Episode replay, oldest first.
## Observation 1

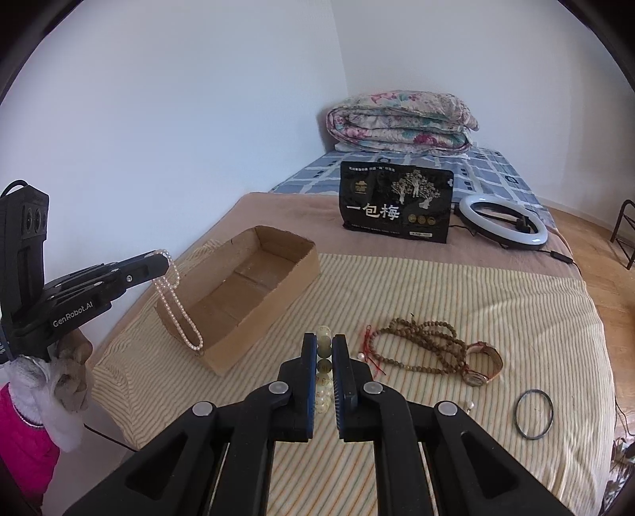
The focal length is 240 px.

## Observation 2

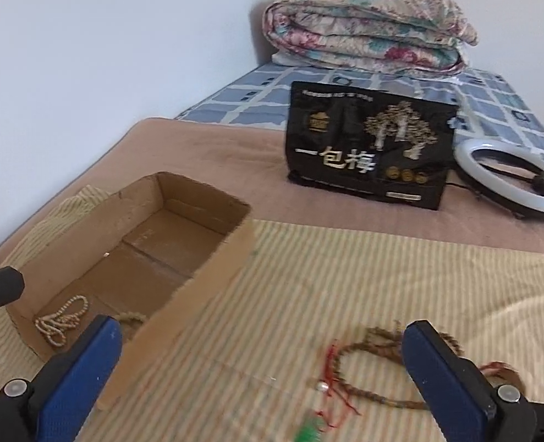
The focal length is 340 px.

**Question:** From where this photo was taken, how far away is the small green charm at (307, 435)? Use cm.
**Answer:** I'd estimate 23.0 centimeters.

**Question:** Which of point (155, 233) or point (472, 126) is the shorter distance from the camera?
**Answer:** Point (155, 233), it seems.

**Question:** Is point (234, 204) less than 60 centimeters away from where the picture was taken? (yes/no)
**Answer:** yes

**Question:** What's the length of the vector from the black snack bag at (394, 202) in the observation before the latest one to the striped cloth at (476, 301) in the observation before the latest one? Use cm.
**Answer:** That's roughly 25.0 centimeters.

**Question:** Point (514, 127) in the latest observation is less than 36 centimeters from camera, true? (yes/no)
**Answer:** no

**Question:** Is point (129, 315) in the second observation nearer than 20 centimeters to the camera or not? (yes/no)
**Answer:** no

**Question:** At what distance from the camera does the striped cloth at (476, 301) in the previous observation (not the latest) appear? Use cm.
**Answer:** Depth: 32.9 centimeters.

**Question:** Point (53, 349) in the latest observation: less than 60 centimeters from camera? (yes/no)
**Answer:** yes

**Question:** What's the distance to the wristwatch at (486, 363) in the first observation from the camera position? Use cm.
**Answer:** Roughly 25.2 centimeters from the viewpoint.

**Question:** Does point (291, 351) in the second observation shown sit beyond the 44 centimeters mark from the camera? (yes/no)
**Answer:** no

